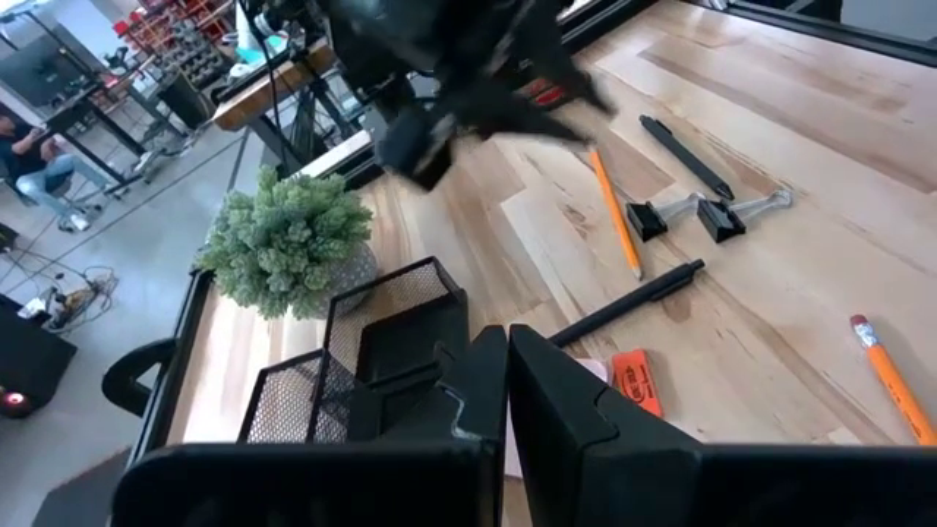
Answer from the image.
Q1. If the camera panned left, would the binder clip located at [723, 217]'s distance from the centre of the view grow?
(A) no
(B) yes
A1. B

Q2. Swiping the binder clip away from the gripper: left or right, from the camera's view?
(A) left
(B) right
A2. B

